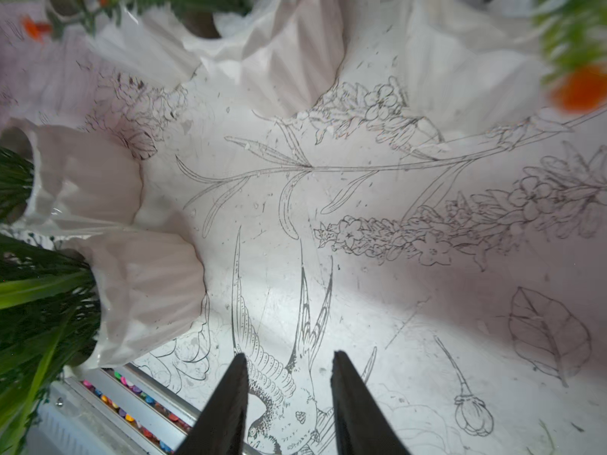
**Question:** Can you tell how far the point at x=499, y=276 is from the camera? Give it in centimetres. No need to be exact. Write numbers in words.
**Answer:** Sixteen centimetres.

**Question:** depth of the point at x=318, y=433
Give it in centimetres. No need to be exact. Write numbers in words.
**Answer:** Nineteen centimetres.

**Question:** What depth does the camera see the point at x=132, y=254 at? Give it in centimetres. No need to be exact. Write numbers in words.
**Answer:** Seventeen centimetres.

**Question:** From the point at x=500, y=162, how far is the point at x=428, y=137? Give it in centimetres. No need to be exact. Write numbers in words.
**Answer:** Four centimetres.

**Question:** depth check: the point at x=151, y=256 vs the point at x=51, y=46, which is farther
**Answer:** The point at x=51, y=46.

